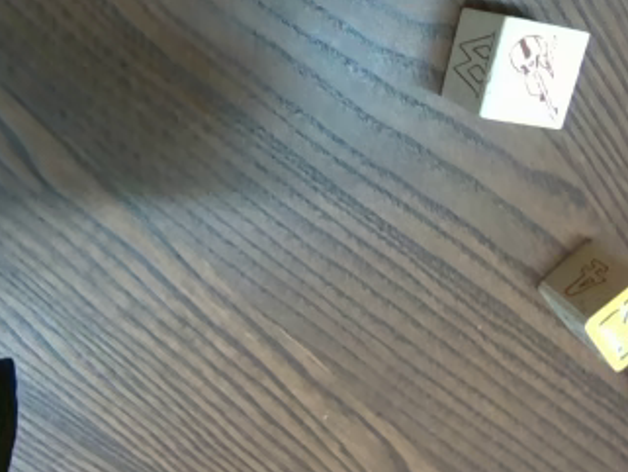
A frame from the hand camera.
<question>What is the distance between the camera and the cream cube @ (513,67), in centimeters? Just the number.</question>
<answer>19.0</answer>
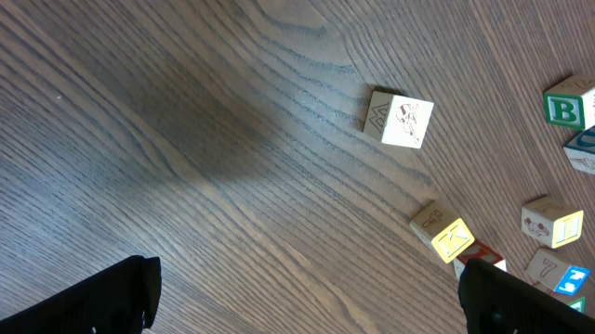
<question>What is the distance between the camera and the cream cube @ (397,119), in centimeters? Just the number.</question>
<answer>19.0</answer>
